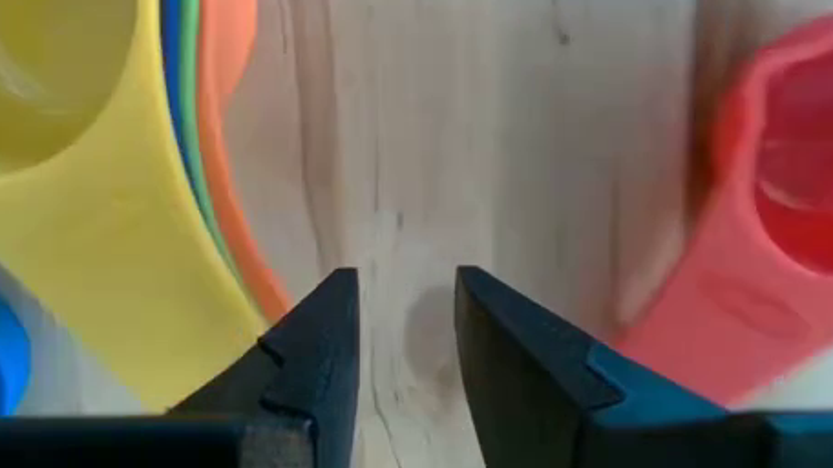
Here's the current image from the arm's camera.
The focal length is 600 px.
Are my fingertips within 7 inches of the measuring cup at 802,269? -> yep
